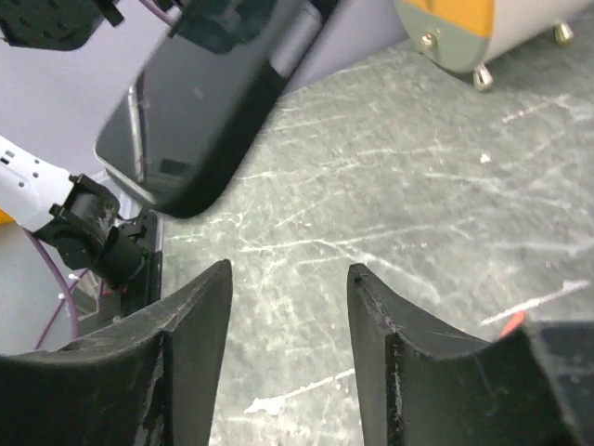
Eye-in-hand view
Can you tell me whether the point at (162, 240) or the point at (500, 299) is closer to the camera?
I'd say the point at (500, 299).
Can you tell me whether the point at (333, 267) or the point at (88, 173) is closer to the camera?
I'd say the point at (333, 267).
Can you tell me whether the point at (44, 186) or the point at (170, 102) is closer to the camera?
I'd say the point at (170, 102).
depth from camera for the point at (290, 306)
Estimated at 17.2 inches.
